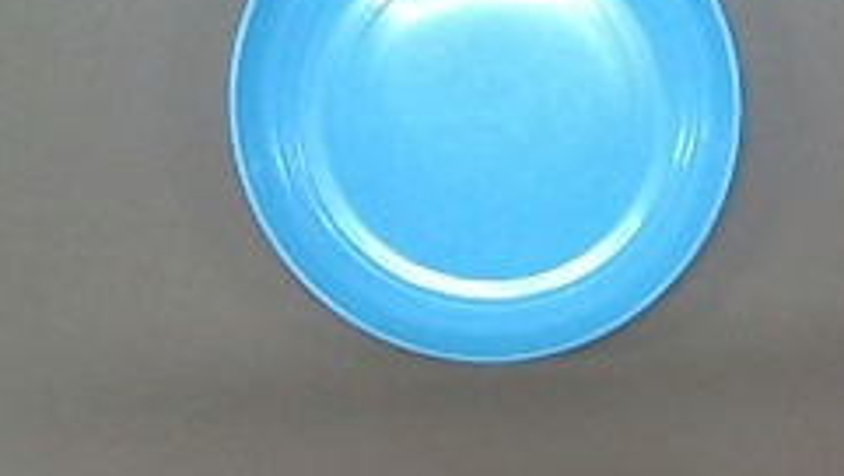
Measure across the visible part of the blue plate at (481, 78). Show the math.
Physical span ≈ 19.7 cm
Edge pixels: (232, 105), (740, 105)
Span in pixels = 740 − 232 = 508 px
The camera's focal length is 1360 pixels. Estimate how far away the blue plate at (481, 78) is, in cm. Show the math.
Distance = focal length × physical span ÷ span in pixels = 1360 × 19.7 ÷ 508 = 52.7 cm
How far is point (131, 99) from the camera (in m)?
0.545
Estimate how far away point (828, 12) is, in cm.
54.1
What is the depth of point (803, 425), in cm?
57.7
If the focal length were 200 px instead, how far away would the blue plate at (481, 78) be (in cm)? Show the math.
Distance = focal length × physical span ÷ span in pixels = 200 × 19.7 ÷ 508 = 7.8 cm
